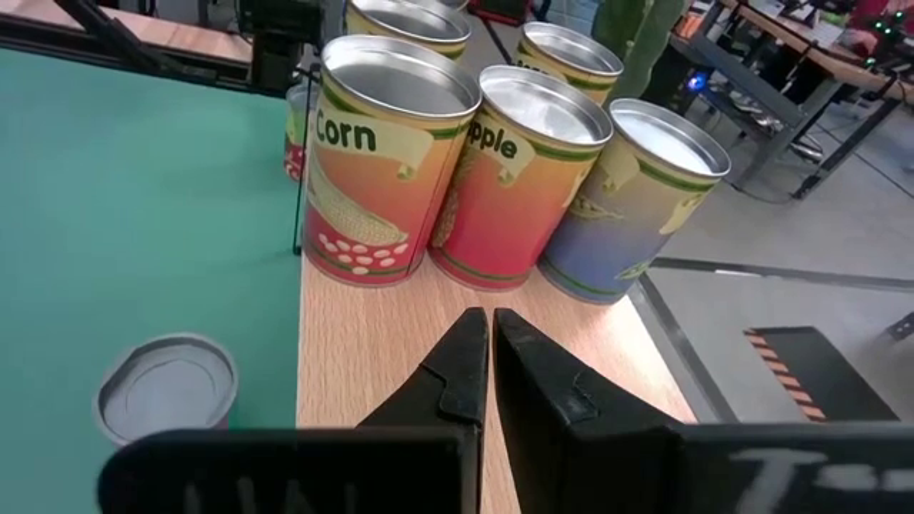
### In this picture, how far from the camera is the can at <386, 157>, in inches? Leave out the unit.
7.3

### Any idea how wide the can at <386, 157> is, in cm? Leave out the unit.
6.5

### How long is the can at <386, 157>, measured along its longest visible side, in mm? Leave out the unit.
114

